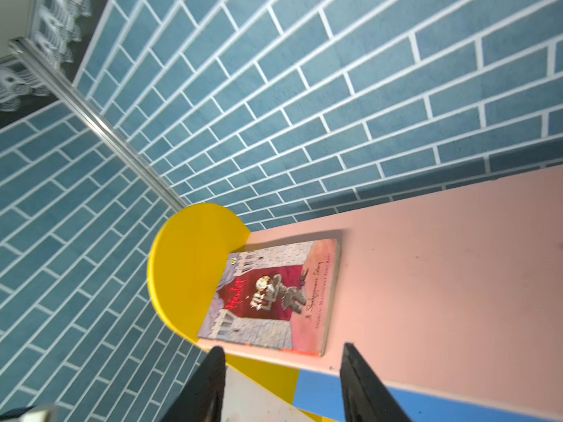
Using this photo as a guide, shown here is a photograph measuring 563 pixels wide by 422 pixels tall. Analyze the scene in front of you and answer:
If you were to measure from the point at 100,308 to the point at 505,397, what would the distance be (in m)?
0.772

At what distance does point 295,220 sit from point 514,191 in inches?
18.23

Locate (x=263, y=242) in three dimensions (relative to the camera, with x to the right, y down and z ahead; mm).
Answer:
(-32, 53, 412)

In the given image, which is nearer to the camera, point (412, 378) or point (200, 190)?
point (412, 378)

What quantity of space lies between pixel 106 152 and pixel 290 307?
2.302 ft

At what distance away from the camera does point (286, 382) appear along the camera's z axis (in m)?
0.473

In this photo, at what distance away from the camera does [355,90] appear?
15.57 inches

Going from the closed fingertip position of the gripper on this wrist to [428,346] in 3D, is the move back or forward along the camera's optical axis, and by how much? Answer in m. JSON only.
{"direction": "forward", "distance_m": 0.096}

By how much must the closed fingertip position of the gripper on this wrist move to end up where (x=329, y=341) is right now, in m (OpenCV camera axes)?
(0.050, 0.068, 0.141)

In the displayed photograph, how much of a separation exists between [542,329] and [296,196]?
471 millimetres

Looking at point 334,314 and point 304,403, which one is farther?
point 304,403

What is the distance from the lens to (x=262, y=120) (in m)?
0.490

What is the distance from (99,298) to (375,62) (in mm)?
778

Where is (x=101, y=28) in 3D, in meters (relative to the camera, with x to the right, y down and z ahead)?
(-0.355, -0.336, 0.479)

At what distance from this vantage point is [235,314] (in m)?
0.314

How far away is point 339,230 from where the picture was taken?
0.330 metres

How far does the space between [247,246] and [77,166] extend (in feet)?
1.762

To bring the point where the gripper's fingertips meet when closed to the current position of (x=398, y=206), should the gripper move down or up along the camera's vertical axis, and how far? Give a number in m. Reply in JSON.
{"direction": "up", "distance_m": 0.058}

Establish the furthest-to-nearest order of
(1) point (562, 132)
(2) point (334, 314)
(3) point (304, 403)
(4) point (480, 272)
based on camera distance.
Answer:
1. (3) point (304, 403)
2. (1) point (562, 132)
3. (2) point (334, 314)
4. (4) point (480, 272)

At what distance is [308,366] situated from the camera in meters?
0.230

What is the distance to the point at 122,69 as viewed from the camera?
52.7 cm

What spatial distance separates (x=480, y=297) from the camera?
19.6 centimetres

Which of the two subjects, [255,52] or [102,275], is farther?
[102,275]

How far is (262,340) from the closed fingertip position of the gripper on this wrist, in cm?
19.2

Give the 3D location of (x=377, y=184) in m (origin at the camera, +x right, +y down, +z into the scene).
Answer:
(0.197, -0.050, 0.493)

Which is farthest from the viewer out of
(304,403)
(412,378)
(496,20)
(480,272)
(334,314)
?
(304,403)

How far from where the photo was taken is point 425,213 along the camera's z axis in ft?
0.915
